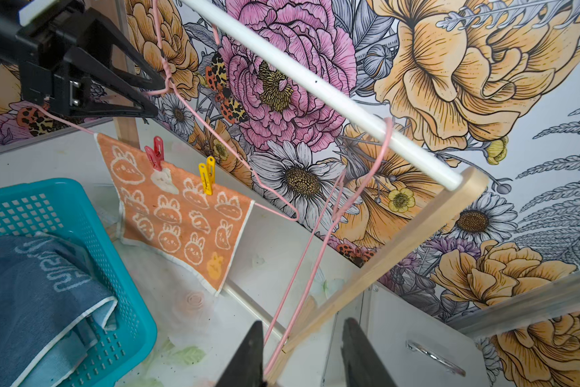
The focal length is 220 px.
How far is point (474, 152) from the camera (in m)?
0.41
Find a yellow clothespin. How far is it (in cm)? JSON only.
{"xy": [206, 169], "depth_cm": 33.8}
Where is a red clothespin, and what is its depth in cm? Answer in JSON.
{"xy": [155, 154], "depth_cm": 33.3}
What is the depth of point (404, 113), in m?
0.42
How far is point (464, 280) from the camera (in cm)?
55.0
